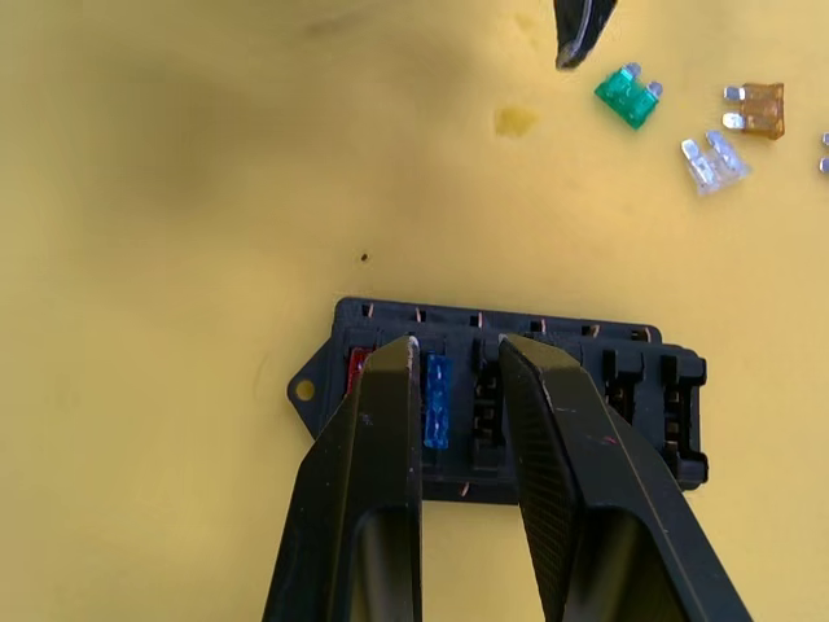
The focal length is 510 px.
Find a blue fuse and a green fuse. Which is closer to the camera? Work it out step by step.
Blue fuse: at (438, 366), depth ≈ 11.6 cm
Green fuse: at (635, 100), depth ≈ 15.8 cm
Depths: 11.6 < 15.8
Closer to the camera: blue fuse
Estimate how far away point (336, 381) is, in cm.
12.3
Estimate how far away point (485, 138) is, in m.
0.154
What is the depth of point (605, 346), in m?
0.127
